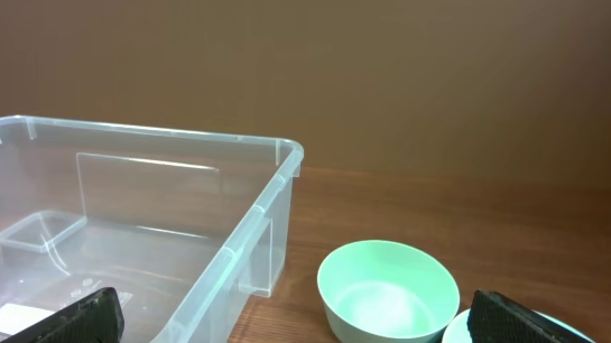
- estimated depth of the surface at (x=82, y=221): 46 centimeters.
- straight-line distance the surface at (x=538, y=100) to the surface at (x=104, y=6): 69 centimeters.
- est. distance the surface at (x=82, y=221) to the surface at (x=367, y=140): 43 centimeters.
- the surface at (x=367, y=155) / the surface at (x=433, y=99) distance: 14 centimeters.
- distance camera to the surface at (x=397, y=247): 36 centimeters.
